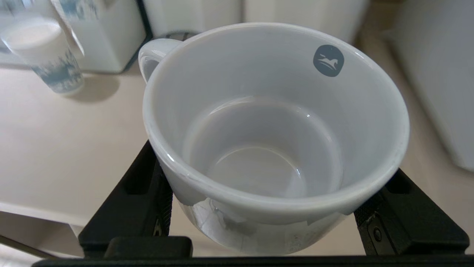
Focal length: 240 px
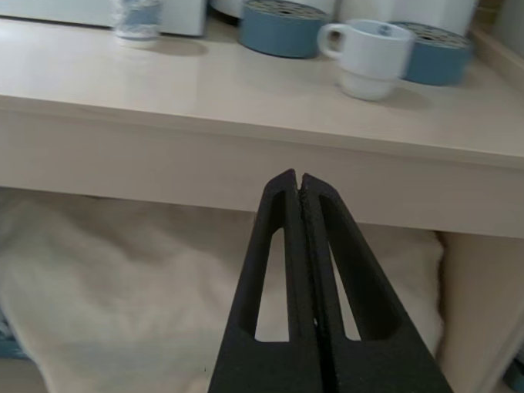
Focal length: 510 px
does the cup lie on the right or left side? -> Right
